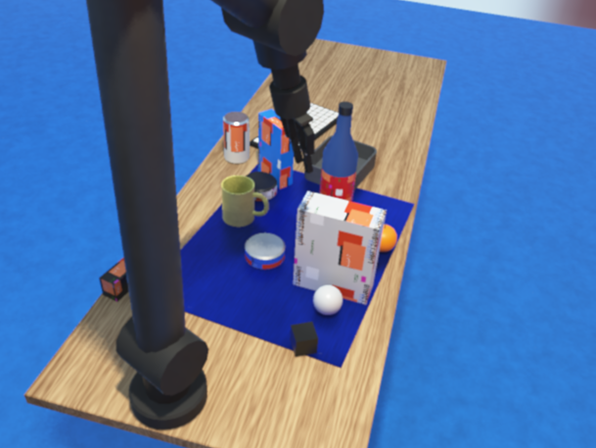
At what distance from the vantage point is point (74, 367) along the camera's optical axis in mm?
1031

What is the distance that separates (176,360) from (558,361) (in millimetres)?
1775

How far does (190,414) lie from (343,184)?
572 millimetres

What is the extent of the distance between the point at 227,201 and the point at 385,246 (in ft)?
1.18

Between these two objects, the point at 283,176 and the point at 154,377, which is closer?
the point at 154,377

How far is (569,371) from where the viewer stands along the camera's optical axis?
7.010 feet

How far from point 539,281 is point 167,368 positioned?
206.2 cm

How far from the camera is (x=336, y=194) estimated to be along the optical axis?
128.1 cm

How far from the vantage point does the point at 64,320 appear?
222.4 centimetres

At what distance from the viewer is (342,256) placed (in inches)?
43.95

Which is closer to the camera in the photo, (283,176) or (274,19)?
(274,19)

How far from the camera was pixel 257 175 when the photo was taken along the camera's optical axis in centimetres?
144.3

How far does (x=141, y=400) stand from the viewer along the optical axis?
944mm

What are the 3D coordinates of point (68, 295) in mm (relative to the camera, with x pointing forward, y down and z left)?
(2321, 278, 895)

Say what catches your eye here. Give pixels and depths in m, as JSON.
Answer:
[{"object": "mug", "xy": [241, 203], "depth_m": 1.303}, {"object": "can", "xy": [264, 251], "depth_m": 1.230}, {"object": "bottle", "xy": [340, 158], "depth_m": 1.227}]

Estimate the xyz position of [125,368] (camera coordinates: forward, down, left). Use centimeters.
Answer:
(103.3, 25.1, 30.0)

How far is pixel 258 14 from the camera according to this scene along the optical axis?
740mm

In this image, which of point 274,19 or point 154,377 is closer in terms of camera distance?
point 274,19
